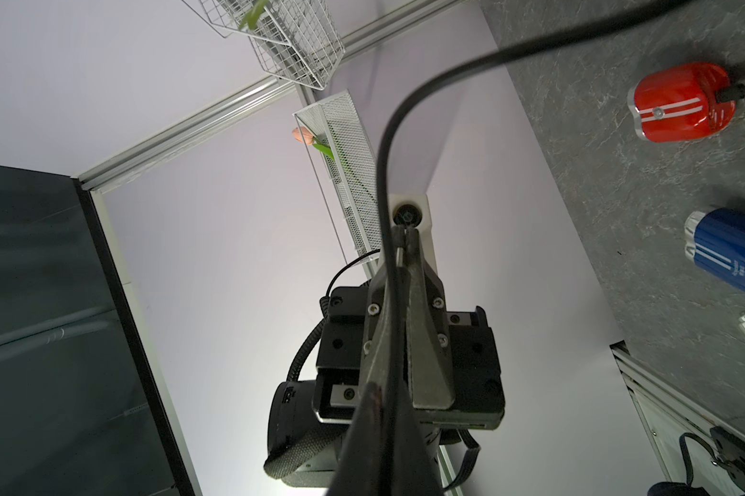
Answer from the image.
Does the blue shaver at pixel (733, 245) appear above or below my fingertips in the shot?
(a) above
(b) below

a

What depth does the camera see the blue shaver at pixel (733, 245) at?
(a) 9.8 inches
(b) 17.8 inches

a

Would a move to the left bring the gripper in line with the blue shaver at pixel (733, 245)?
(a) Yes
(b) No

b

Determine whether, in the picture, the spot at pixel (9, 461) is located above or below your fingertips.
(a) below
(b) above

a

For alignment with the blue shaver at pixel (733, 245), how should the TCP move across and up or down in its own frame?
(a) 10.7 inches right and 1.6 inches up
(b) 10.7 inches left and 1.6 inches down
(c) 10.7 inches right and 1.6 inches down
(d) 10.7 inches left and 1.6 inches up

c

